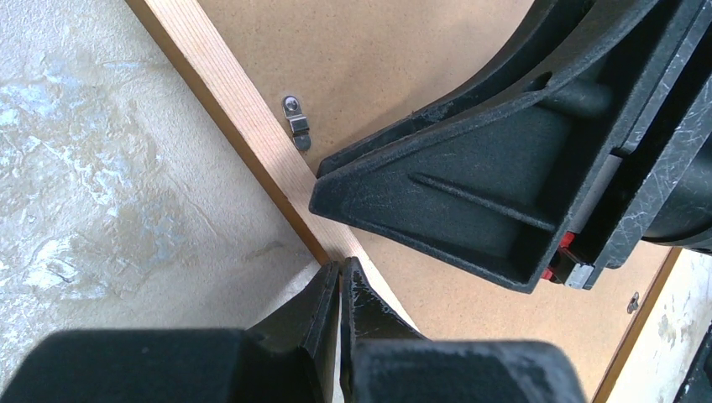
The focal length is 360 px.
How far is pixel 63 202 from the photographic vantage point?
118 millimetres

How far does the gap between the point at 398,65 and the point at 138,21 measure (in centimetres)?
11.0

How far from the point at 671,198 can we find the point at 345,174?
0.349ft

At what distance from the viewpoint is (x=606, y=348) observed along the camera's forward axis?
293 mm

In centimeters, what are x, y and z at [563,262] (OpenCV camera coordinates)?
(6.8, 1.9, 12.0)

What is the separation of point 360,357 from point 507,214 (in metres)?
0.097

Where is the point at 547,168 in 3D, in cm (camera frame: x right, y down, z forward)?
(6.1, -1.2, 11.8)

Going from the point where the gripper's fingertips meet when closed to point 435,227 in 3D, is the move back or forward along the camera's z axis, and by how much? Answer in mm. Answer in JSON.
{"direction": "back", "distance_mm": 22}

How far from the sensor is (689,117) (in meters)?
0.097

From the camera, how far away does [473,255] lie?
0.124 m

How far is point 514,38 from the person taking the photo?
144mm

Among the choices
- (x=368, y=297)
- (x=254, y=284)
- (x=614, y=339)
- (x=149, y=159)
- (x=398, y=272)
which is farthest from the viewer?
(x=614, y=339)

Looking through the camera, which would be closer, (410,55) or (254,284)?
(254,284)

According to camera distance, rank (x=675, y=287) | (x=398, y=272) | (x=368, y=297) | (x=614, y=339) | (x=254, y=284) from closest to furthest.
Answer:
1. (x=368, y=297)
2. (x=254, y=284)
3. (x=398, y=272)
4. (x=614, y=339)
5. (x=675, y=287)

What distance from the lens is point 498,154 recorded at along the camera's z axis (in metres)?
0.117

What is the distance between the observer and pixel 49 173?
0.381 ft

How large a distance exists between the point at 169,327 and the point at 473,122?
13.4cm

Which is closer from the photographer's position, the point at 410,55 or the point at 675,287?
the point at 410,55

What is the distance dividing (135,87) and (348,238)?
0.320 ft

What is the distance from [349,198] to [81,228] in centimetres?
9.1

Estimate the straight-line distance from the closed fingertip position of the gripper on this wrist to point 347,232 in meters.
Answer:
0.015

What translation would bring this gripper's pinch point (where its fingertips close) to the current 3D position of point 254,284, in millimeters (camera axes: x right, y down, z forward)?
(-37, 8, 2)

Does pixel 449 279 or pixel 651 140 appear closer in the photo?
pixel 651 140

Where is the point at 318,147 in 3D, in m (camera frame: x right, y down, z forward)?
(-0.018, -0.025, 0.155)

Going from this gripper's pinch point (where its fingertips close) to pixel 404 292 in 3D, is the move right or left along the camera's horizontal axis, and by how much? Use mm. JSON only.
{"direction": "right", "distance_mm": 29}

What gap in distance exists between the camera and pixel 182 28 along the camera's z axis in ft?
0.392

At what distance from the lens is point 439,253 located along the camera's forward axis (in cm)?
12.2
